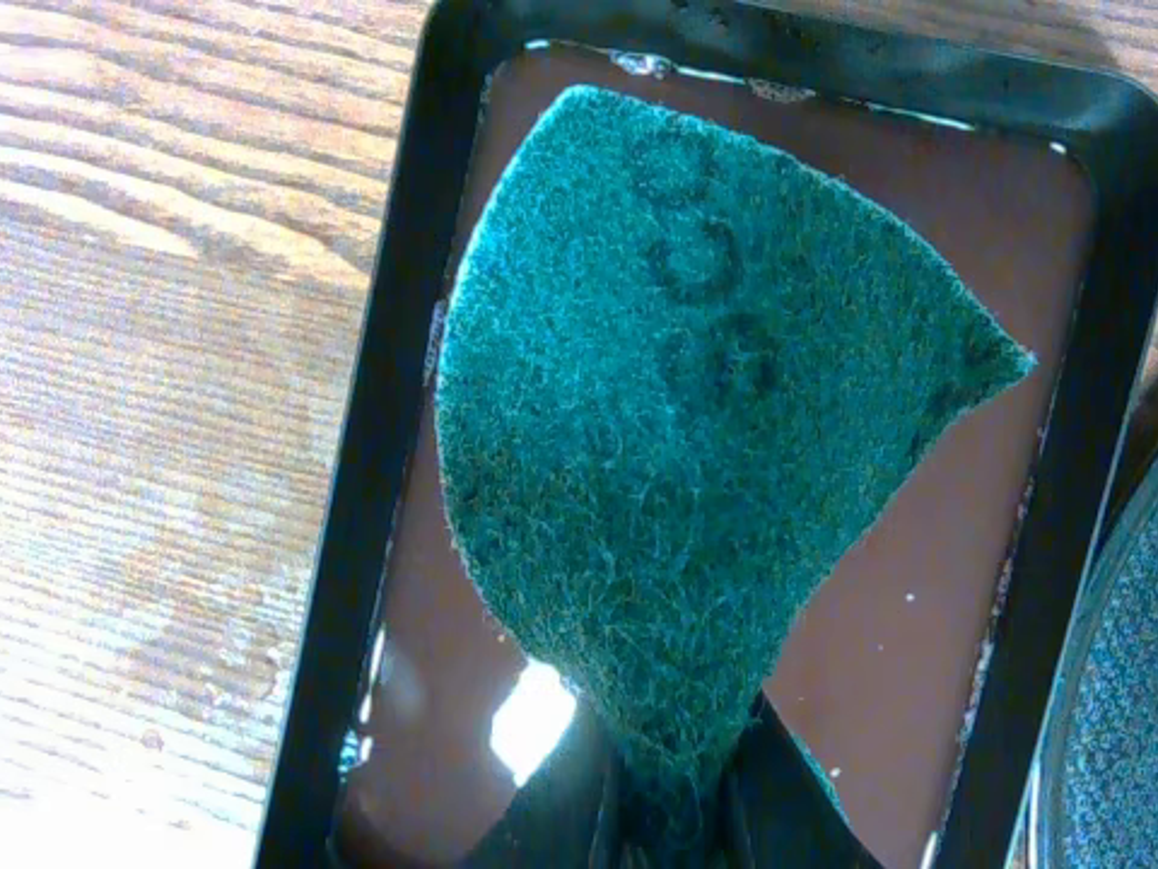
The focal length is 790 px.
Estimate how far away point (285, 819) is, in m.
0.209
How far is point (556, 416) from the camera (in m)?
0.076
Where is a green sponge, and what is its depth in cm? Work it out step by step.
Pixel: (722, 348)
Endpoints: (462, 271), (837, 555)
Size in the image = sqrt((837 - 462)^2 + (555 - 271)^2) = 470 px
True size ≈ 4.7 cm
Distance = focal length * true size / size in the image = 790 * 4.7 / 470 = 7.9 cm
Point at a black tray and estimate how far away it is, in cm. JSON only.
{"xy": [1060, 105], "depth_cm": 19.4}
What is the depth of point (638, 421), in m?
0.075
